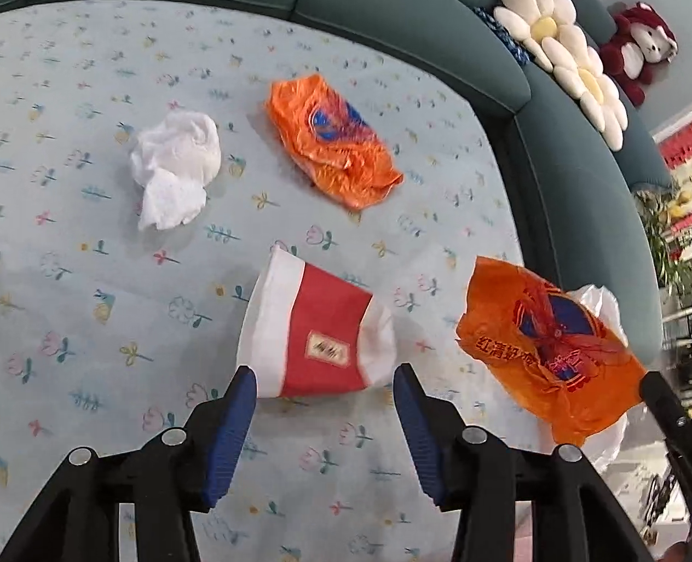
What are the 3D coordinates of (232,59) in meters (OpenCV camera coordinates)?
(-0.106, -0.216, 0.264)

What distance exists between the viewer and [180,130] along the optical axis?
189mm

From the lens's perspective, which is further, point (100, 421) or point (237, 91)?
point (237, 91)

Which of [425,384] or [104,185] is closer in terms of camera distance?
[104,185]

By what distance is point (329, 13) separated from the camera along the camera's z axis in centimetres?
56.5

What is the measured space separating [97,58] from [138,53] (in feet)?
0.139

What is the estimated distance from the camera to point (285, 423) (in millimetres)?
189

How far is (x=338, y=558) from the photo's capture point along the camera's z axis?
0.559 ft

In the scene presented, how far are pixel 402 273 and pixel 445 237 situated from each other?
2.63 inches

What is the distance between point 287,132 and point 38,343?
232mm

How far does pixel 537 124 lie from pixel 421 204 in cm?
75.5

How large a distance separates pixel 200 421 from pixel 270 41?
0.369 metres

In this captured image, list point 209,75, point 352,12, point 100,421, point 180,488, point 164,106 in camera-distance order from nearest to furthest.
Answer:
point 180,488 → point 100,421 → point 164,106 → point 209,75 → point 352,12

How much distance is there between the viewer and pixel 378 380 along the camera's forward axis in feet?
0.637

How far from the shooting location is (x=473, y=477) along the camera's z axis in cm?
6.5

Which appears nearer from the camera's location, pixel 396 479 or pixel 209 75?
pixel 396 479

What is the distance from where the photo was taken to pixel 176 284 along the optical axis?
7.33 inches

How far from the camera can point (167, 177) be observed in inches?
7.21

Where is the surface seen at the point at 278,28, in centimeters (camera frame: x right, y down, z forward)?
(-7.3, -29.4, 30.7)

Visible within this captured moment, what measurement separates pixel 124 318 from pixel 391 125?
0.297m

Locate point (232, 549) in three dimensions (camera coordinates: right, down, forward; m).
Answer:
(-0.065, 0.162, 0.147)

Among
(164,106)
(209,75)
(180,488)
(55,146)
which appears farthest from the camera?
(209,75)

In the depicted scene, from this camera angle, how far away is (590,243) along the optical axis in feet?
2.016
